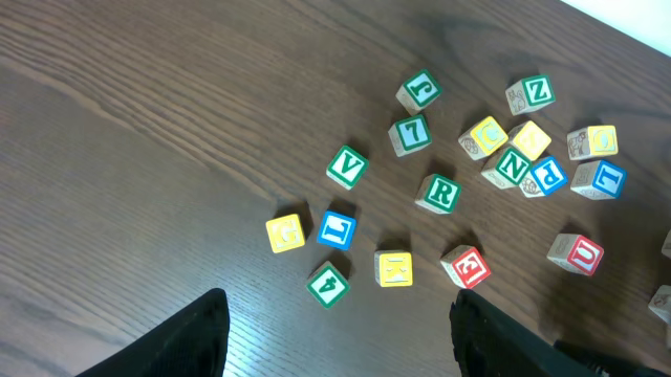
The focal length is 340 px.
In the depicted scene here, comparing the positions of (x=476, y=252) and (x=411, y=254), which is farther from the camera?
(x=411, y=254)

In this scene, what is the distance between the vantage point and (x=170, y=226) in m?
0.337

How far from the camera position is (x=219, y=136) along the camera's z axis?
348 millimetres

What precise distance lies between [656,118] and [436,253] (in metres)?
0.297

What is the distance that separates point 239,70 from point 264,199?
0.454ft

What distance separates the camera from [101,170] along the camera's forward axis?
33.8 centimetres

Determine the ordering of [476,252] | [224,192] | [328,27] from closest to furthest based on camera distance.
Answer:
1. [476,252]
2. [224,192]
3. [328,27]

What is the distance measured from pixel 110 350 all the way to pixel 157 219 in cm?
13.1

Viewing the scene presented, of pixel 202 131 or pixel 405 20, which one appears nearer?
pixel 202 131

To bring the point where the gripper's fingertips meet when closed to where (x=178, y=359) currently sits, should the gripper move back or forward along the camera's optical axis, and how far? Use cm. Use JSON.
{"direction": "back", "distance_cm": 2.7}

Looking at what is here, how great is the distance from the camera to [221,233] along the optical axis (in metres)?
0.339

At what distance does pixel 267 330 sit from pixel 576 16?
0.482m

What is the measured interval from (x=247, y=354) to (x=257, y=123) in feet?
0.756

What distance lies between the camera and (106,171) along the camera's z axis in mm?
338

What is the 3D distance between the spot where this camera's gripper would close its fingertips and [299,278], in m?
0.253

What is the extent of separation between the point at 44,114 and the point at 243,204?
22.1 centimetres

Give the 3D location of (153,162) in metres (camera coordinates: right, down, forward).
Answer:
(-0.186, -0.026, 0.342)

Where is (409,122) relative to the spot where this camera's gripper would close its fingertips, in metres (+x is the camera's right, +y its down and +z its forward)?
(0.070, -0.098, 0.235)

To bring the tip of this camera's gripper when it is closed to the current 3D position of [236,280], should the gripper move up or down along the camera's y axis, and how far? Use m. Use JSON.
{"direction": "down", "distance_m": 0.057}

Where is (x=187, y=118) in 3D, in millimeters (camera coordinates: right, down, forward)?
(-155, -72, 348)

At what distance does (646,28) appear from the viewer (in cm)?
37.4

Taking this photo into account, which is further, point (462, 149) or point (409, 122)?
point (462, 149)

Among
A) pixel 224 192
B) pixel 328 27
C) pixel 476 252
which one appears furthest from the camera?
pixel 328 27

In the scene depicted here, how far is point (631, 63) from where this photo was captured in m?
0.384

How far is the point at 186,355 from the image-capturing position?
0.232 ft

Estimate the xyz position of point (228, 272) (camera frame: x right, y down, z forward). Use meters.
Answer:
(-0.109, 0.083, 0.336)

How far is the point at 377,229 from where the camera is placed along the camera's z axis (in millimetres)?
349
